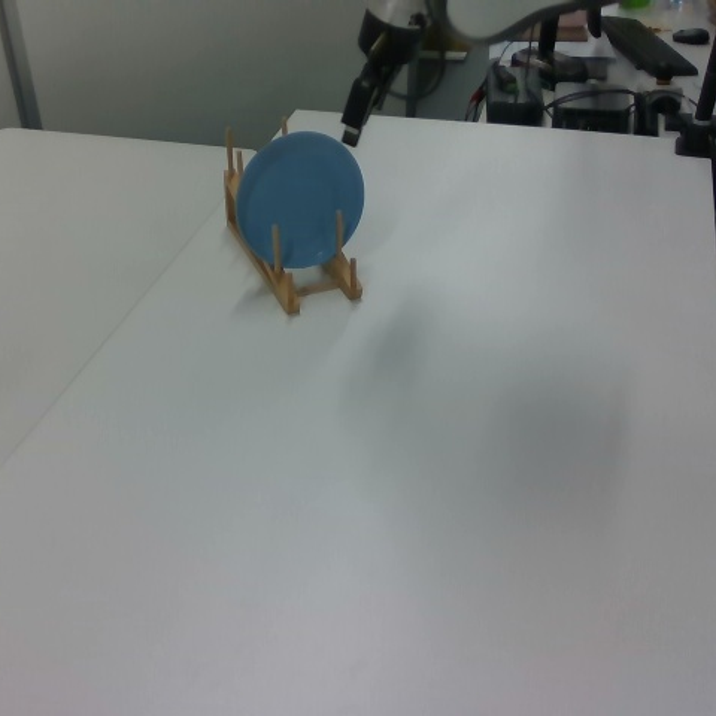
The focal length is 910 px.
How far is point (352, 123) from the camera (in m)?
1.103
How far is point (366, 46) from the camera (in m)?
1.067
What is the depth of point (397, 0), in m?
0.997
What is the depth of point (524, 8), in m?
0.871
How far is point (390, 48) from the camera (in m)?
1.051
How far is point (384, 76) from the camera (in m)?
1.099
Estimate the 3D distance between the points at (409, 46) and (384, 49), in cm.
2.9
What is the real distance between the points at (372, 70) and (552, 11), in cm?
25.4
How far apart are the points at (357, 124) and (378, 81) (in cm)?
5.5
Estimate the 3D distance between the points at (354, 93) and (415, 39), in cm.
9.0
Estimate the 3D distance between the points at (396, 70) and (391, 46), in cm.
7.2
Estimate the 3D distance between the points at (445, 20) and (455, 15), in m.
0.018
